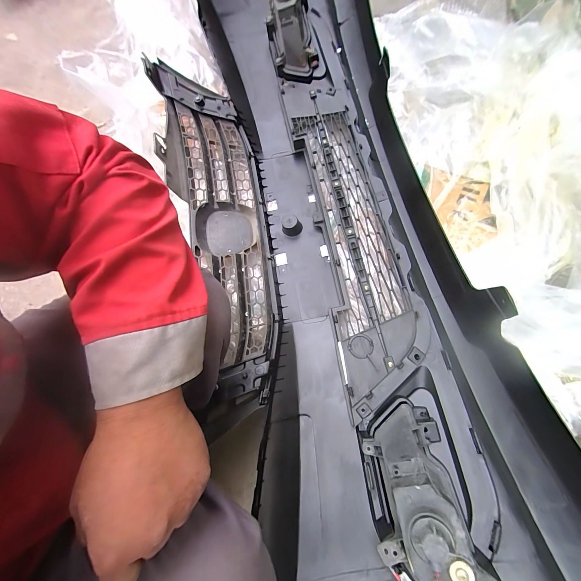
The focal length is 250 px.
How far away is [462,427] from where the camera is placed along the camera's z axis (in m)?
0.399

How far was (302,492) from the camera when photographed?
415 mm

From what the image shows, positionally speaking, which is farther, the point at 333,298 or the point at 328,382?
the point at 333,298

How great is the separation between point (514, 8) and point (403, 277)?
104.4cm

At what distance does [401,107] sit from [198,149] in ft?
1.965

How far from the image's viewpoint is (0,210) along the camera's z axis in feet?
0.543

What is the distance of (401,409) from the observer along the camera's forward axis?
1.358 feet

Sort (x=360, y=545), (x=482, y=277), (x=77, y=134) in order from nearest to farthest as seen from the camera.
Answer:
(x=77, y=134), (x=360, y=545), (x=482, y=277)

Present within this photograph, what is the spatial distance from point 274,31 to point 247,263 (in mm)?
701

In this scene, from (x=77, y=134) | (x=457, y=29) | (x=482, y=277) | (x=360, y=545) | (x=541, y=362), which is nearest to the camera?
(x=77, y=134)

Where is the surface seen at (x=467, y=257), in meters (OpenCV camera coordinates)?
(0.401, -0.076, 0.564)

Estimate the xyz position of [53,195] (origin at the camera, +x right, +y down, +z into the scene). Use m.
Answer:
(-0.180, -0.072, 0.189)

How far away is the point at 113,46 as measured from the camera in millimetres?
671

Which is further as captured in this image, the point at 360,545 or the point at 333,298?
the point at 333,298

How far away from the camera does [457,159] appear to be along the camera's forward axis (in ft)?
2.125

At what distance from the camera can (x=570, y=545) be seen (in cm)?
31.1

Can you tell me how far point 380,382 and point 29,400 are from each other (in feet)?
1.558

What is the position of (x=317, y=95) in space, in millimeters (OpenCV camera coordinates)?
(77, -552, 706)

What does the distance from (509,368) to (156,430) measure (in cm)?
53.6

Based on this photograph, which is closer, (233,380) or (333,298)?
(233,380)

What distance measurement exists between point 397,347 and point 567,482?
265 mm

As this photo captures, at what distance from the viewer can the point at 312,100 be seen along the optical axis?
2.310 ft

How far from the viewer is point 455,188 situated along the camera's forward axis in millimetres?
610
